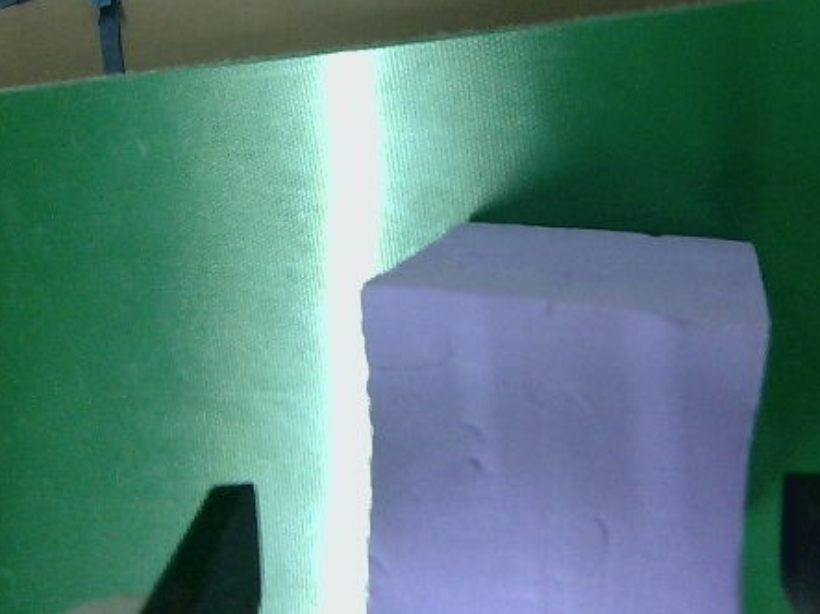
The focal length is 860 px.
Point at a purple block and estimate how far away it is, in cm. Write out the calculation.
Location: (569, 428)
Edge pixels: (374, 428), (754, 428)
Apparent span = 754 - 374 = 380 px
Actual span ≈ 5.7 cm
Distance from the camera = focal length · actual span / apparent span = 860 · 5.7 / 380 = 12.9 cm
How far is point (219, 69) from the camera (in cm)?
19.6
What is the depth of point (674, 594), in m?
0.126
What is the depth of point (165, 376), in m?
0.211
